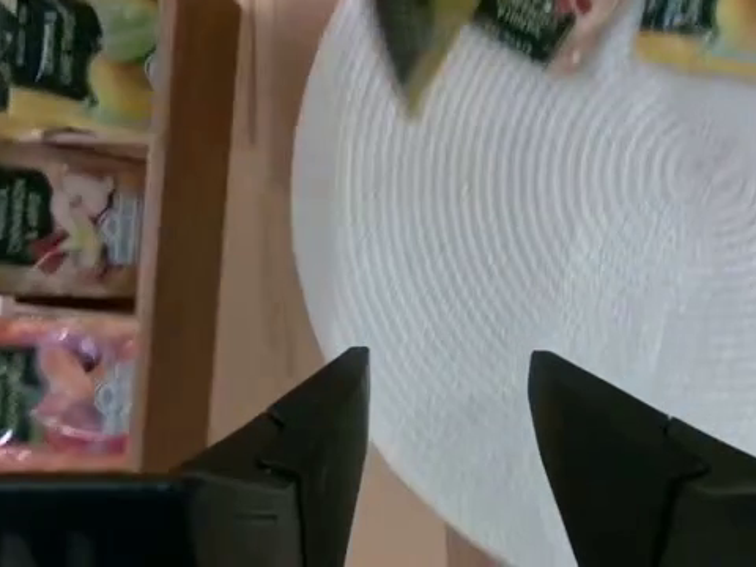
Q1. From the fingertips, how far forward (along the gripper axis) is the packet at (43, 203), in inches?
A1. 4.9 in

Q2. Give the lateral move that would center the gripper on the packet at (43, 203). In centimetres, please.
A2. left by 17.4 cm

